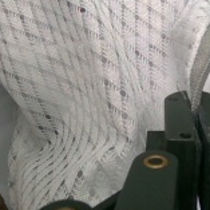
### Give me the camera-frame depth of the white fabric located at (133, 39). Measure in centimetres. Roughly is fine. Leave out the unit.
12

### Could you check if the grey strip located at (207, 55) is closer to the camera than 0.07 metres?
No.

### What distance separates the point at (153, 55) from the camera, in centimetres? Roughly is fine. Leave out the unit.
12

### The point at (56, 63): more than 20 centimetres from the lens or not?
No.

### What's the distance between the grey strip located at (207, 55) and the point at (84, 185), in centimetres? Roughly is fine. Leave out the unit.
7

